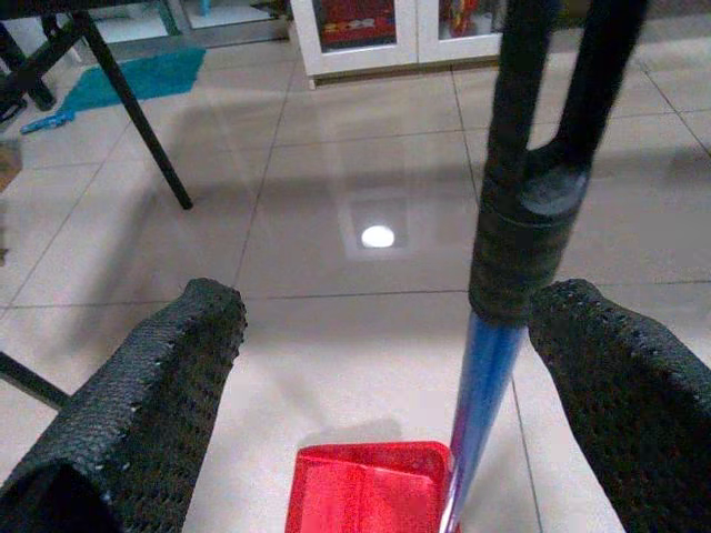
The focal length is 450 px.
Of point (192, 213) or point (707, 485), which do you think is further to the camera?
point (192, 213)

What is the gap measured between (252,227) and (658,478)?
3.539ft

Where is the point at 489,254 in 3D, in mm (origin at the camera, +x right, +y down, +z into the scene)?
(31, -1, 104)

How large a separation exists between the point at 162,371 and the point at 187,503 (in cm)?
2.5

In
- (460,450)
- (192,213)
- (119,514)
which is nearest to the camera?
(119,514)

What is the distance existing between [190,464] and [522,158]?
7.9 centimetres

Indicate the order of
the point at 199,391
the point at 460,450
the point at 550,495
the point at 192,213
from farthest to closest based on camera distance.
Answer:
the point at 192,213, the point at 550,495, the point at 460,450, the point at 199,391

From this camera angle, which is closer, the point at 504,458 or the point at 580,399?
the point at 580,399

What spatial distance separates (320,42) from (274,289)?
81.9 centimetres

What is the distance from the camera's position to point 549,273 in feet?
0.333

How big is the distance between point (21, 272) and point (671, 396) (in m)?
1.385

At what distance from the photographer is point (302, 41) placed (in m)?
1.333

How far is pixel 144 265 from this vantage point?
3.513 feet

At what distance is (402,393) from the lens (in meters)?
0.792

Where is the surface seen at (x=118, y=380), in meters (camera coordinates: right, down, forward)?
(-0.033, 0.017, 0.063)

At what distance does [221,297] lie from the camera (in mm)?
92

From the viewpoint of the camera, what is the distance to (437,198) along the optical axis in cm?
105.8

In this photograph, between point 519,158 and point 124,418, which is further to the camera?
point 519,158

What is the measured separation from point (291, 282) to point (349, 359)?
0.227 meters

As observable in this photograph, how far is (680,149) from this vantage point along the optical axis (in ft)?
3.402

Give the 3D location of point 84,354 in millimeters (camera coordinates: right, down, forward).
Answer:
(-565, 197, 937)

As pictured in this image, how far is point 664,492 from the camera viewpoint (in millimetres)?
66

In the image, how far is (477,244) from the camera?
0.108m
